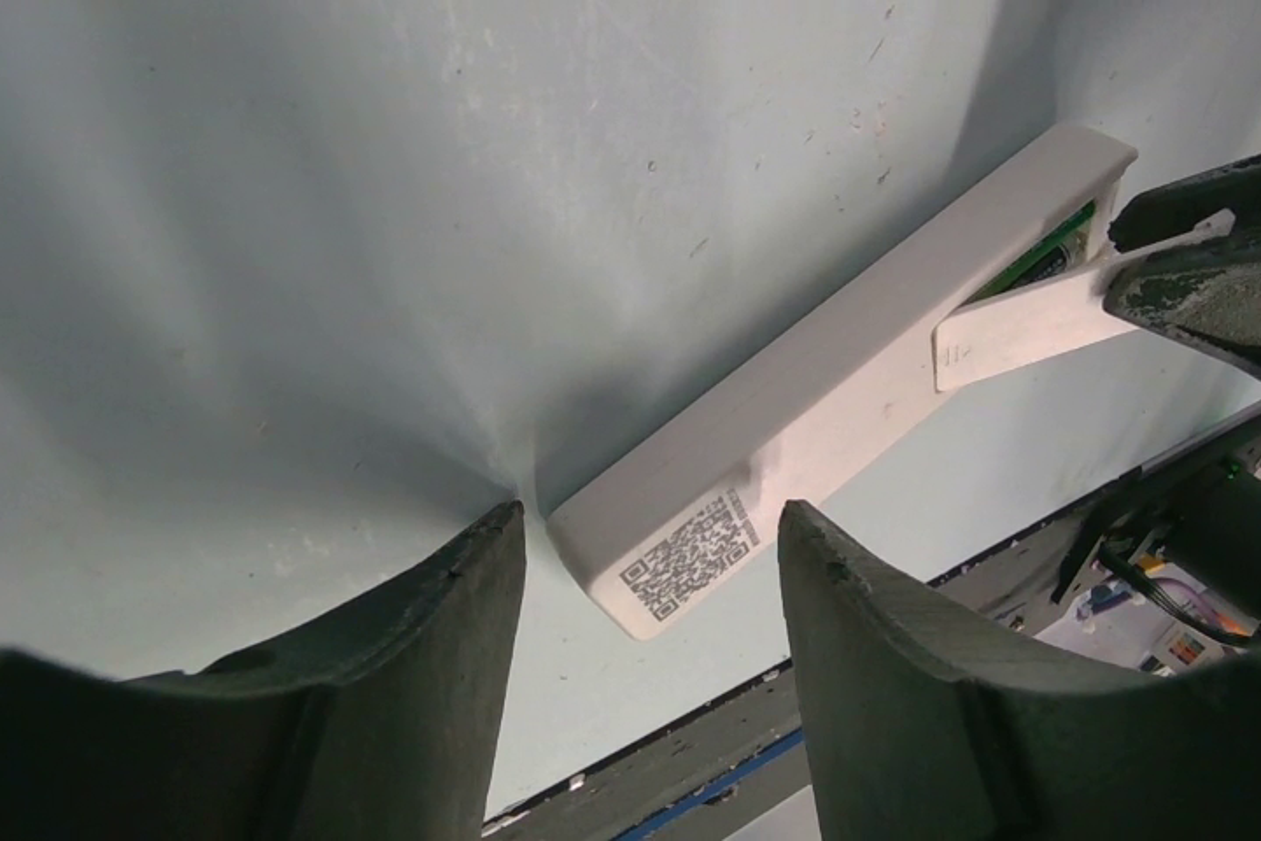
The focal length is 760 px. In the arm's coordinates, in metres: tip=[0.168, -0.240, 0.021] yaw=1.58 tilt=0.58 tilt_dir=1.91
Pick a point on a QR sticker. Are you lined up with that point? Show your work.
QR sticker: at (715, 538)
Going straight down, the gripper lands at: (649, 518)
Gap right in the image ~ 0.013 m
Gap up in the image ~ -0.008 m
Image right, in the arm's axes = (cos(yaw), sin(yaw)) = (cos(1.58), sin(1.58)) = (-0.009, 1.000)
Image up, in the arm's axes = (-sin(yaw), cos(yaw)) = (-1.000, -0.009)
Move = gap right * image right + gap up * image up = 0.013 * (-0.009, 1.000) + (-0.008) * (-1.000, -0.009) = (0.008, 0.013) m
Target = tip + move = (0.168, -0.240) + (0.008, 0.013) = (0.176, -0.227) m
Length of the move = sqrt(0.008**2 + 0.013**2) = 0.015 m
Lined up (within 0.02 m)? 0.015 < 0.02, so yes
